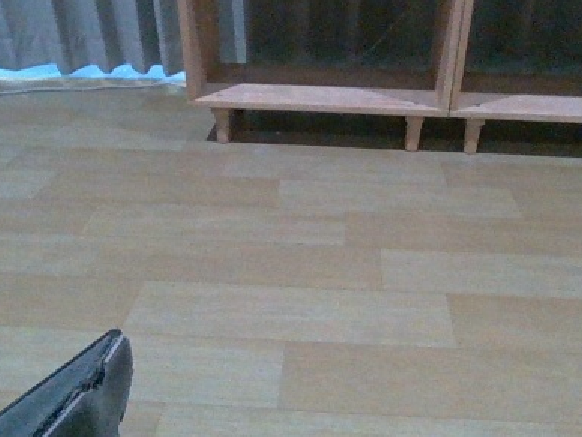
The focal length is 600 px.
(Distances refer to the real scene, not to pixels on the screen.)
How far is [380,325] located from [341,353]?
87mm

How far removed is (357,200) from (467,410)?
1.822ft

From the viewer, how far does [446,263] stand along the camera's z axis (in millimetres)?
1014

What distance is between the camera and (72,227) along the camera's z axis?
1.121 m

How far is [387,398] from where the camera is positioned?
2.496 ft

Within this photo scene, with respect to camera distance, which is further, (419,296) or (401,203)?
(401,203)

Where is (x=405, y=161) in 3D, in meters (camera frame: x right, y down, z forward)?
(0.266, -0.131, 1.377)

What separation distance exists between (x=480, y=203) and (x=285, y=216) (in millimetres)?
399

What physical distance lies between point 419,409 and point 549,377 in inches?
7.48

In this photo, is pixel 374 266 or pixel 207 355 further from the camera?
pixel 374 266

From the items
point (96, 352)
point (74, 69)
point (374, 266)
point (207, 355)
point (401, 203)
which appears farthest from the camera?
point (74, 69)

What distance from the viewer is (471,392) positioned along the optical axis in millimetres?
765

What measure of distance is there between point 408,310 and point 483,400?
192 millimetres

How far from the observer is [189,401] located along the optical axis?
2.484 feet

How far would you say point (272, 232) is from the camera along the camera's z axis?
110.3cm

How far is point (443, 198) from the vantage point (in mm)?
1215

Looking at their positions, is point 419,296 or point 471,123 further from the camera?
point 471,123

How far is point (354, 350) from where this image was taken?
83.5 cm

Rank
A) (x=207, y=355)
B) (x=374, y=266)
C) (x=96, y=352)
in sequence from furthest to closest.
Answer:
(x=374, y=266), (x=207, y=355), (x=96, y=352)

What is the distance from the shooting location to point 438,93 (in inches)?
57.12

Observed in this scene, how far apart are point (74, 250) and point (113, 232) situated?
0.079m

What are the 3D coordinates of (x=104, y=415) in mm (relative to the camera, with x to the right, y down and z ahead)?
(-28, 30, 90)

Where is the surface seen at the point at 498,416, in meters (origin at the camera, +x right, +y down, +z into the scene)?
(0.261, 0.249, 0.734)
